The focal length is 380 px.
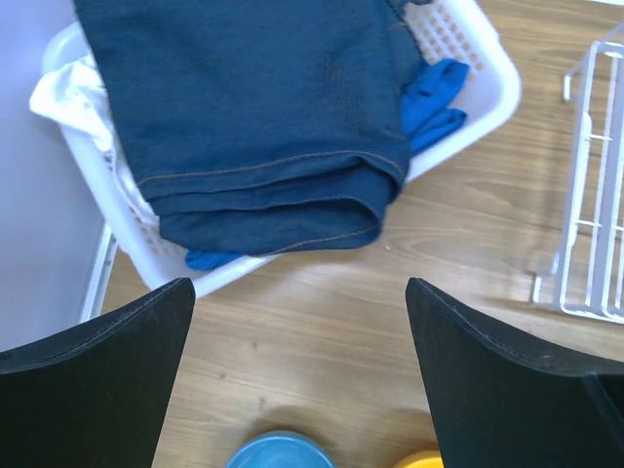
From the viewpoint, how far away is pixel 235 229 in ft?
0.922

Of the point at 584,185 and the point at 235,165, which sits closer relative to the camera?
the point at 235,165

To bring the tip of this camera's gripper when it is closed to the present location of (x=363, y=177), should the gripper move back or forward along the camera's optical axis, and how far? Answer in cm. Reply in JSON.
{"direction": "forward", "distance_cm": 11.2}

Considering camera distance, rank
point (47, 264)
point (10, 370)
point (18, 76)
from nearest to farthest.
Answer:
point (10, 370), point (18, 76), point (47, 264)

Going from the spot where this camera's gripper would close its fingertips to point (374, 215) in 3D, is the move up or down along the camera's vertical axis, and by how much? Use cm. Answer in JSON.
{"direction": "up", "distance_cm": 3.4}

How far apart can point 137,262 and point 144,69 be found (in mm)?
159

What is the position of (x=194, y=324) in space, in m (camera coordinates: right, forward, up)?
(-0.127, 0.404, -0.091)

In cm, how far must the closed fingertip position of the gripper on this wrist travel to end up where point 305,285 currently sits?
25.6

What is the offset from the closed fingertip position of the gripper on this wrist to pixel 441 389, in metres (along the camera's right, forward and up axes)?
(0.044, -0.038, -0.026)

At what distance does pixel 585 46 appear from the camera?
0.418 meters

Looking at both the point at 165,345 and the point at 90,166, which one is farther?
the point at 90,166

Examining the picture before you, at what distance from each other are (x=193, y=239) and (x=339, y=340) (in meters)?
0.188

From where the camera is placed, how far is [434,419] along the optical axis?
0.390 ft

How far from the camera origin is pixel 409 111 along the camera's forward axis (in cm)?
33.1

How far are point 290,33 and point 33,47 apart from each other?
0.211 metres

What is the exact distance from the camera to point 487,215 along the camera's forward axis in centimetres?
40.2

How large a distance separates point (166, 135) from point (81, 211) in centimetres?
17.2

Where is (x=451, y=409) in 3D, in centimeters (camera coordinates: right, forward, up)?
(3.8, 10.4, -4.7)

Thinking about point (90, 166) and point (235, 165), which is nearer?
point (235, 165)

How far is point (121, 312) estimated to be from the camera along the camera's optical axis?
10.5 cm

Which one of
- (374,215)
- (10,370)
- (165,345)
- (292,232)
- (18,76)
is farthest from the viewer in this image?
(18,76)

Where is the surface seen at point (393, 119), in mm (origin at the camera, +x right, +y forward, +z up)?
(59, 287, 90)

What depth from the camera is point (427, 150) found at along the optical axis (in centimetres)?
30.8

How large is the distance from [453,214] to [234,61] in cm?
26.2

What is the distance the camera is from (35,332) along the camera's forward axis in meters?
0.381

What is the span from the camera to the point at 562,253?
1.183 feet

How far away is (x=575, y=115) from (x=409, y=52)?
0.738 ft
